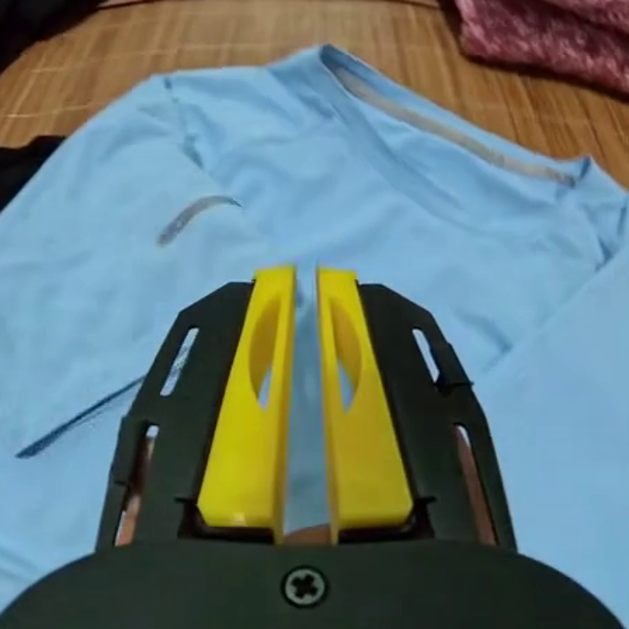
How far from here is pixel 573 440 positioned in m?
0.211

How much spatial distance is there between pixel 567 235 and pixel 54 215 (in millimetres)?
380

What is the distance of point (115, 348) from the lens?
23.1 centimetres

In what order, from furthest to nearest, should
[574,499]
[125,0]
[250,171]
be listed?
[125,0] → [250,171] → [574,499]

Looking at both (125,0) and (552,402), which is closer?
(552,402)

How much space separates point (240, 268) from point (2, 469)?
219 mm

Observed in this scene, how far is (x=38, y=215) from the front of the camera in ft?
0.777

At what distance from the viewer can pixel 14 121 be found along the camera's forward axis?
0.294m

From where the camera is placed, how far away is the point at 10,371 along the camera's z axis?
0.218 m

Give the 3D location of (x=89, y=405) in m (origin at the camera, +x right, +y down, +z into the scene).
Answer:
(-0.143, 0.059, 0.220)

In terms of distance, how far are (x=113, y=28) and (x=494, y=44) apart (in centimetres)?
40.9

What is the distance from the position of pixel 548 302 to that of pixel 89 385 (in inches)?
12.09

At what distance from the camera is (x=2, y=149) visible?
25.7 cm

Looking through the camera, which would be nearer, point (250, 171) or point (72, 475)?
point (72, 475)

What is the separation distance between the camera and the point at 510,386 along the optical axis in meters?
0.222

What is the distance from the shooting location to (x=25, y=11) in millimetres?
287

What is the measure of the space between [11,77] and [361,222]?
0.437 m

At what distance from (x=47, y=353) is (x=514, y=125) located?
16.43 inches

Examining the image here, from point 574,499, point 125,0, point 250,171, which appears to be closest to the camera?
point 574,499

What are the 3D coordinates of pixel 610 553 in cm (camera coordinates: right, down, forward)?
(19.5, 16.2, 18.6)

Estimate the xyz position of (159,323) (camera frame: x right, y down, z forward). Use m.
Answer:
(-0.099, 0.007, 0.238)

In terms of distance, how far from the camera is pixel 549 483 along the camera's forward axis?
20.6cm

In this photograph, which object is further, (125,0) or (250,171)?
(125,0)
